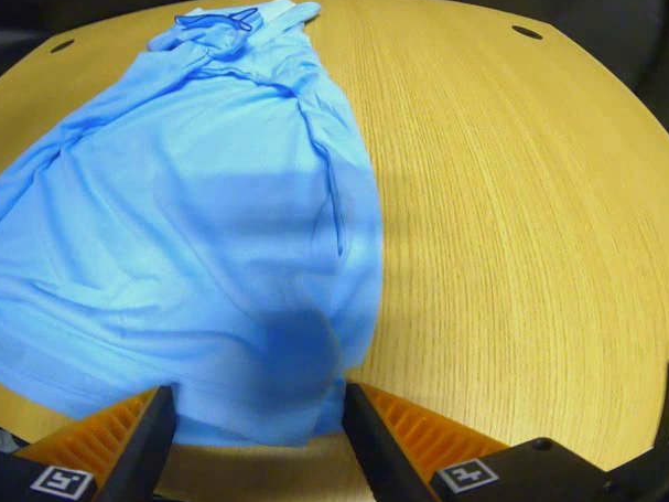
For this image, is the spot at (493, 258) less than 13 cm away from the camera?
No.

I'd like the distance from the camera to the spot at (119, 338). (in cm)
About 14.4 cm.

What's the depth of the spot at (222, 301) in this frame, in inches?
About 6.3 in.

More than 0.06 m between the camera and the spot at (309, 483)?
Yes.

